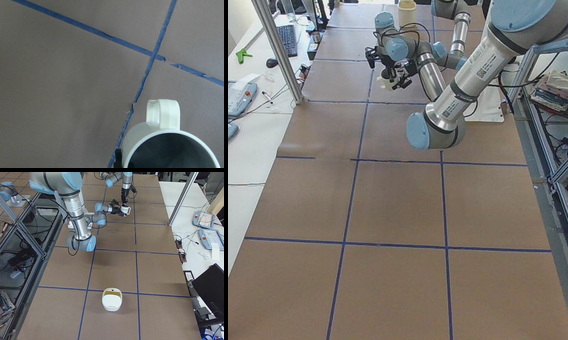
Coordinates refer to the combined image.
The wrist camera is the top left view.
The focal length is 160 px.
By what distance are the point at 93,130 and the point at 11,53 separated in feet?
0.70

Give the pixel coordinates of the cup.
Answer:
(164, 140)

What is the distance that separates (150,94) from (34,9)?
0.906 feet

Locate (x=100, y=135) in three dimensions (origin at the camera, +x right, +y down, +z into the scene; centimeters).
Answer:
(-2.4, 10.6, 33.8)

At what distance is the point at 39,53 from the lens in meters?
0.31

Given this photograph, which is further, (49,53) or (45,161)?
(45,161)

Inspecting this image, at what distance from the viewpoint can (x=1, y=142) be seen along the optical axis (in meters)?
0.32

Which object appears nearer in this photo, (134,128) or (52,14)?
(134,128)

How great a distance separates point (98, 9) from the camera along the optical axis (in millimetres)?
308

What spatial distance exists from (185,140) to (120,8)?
25.4 centimetres

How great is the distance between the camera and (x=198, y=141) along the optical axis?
0.602 feet

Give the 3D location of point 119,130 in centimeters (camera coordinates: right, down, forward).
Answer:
(1.6, 9.6, 34.1)

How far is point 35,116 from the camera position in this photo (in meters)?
0.32

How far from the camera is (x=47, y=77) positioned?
313 mm

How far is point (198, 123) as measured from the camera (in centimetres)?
35.9

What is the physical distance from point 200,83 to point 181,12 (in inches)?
6.00

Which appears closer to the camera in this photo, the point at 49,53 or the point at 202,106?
the point at 49,53

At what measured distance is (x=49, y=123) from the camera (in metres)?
0.32
